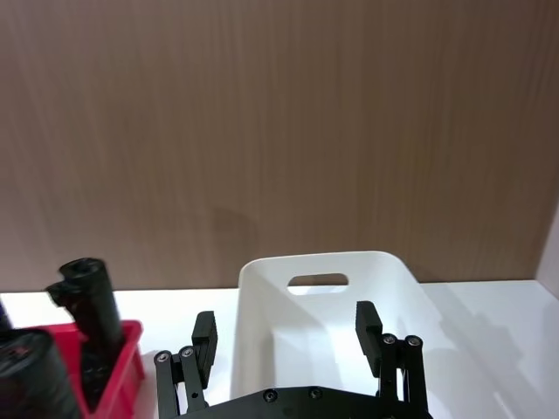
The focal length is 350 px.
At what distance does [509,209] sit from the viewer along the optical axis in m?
0.501

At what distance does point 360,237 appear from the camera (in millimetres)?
529

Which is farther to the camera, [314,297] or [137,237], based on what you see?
[137,237]

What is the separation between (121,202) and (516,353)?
572 mm

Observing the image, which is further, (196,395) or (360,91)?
(360,91)

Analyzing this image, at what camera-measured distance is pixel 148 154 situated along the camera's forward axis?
48.5cm

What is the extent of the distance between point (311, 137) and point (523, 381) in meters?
0.385

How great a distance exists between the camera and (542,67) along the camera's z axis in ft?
1.387

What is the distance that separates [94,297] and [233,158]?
0.247 m

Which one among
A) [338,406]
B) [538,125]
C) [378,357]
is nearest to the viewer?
[338,406]

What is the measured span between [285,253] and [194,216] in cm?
15.2

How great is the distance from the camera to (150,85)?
0.447 m

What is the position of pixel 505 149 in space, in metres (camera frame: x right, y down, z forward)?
(0.310, -0.082, 0.465)

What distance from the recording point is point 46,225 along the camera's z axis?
0.536 meters

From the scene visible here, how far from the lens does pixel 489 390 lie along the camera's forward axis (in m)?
0.250

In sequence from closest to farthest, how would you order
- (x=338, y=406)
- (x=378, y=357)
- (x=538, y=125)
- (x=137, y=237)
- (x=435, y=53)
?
(x=338, y=406), (x=378, y=357), (x=435, y=53), (x=538, y=125), (x=137, y=237)

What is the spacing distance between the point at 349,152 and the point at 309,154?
5.5 centimetres

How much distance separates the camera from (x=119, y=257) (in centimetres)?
55.7

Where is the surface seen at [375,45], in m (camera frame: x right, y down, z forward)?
(0.119, -0.201, 0.419)

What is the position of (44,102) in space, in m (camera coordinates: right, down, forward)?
(-0.316, -0.145, 0.460)

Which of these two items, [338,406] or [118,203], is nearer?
[338,406]

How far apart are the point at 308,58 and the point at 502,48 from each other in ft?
0.773

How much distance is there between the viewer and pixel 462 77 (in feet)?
1.410
